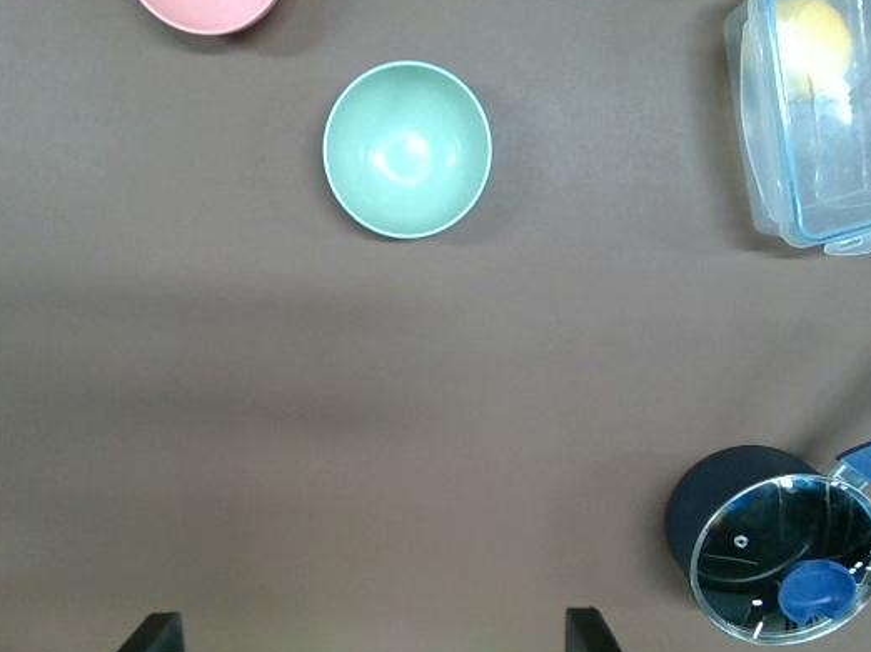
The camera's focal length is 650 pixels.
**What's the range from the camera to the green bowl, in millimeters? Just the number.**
552

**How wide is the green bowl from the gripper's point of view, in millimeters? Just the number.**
139

